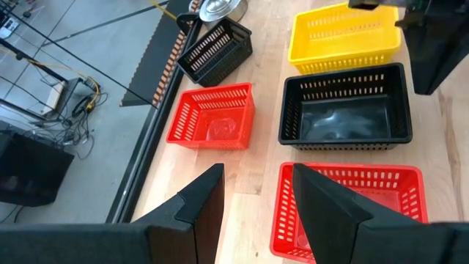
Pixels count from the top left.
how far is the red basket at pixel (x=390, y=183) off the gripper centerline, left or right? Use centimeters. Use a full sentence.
Lining my fingers up with the red basket at pixel (x=390, y=183) takes a sideways move of 17.0 centimetres right.
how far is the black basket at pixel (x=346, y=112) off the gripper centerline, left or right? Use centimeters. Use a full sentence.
Lining my fingers up with the black basket at pixel (x=346, y=112) takes a sideways move of 15.6 centimetres right.
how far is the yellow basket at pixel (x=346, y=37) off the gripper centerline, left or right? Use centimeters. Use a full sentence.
Lining my fingers up with the yellow basket at pixel (x=346, y=37) takes a sideways move of 18.4 centimetres right.
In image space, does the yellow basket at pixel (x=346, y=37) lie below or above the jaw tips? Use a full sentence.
In the picture, the yellow basket at pixel (x=346, y=37) is above the jaw tips.
